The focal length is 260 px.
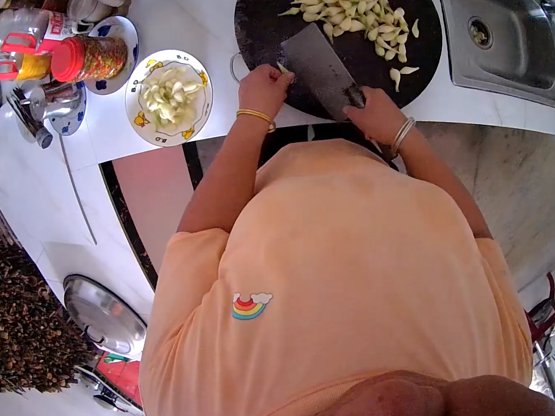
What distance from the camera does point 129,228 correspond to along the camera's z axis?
2.266ft

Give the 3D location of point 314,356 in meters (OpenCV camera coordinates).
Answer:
(0.026, 0.102, 0.153)

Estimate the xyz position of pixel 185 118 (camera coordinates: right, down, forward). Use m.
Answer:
(-0.188, -0.185, 0.477)

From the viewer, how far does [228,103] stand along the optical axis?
49.1 cm

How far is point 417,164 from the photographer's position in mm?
323

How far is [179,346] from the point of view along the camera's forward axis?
176 millimetres

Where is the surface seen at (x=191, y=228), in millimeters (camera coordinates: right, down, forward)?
(-122, 29, 347)

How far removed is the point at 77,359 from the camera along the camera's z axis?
5.671 ft

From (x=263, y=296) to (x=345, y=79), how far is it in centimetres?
33.0

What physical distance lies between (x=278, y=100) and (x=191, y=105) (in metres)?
0.20

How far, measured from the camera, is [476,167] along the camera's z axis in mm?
1231

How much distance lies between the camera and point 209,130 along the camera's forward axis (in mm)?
506

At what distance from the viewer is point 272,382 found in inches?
5.77

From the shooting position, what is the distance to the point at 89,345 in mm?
1710
